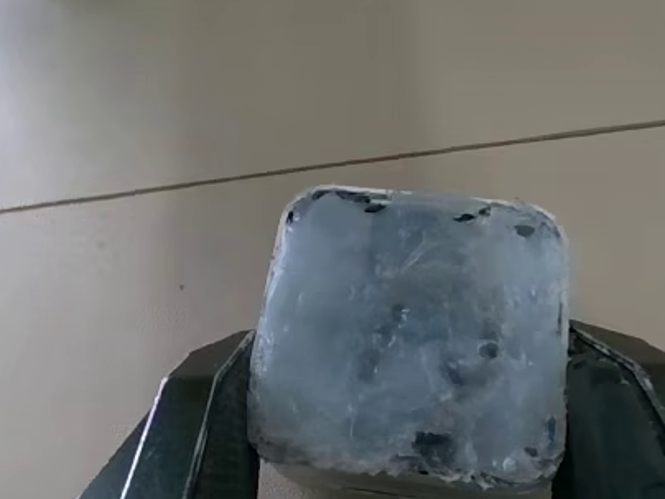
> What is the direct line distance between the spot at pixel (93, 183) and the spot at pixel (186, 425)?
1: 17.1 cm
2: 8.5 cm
2
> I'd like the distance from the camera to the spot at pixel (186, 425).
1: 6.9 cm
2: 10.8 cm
1
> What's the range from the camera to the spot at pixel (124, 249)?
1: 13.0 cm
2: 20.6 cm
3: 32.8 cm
1
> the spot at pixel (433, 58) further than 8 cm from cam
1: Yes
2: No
1
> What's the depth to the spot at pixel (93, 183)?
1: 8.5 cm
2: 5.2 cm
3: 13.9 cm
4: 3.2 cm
3
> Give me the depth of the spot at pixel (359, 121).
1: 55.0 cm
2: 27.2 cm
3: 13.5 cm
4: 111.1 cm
3
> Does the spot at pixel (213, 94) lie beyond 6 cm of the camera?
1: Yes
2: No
1
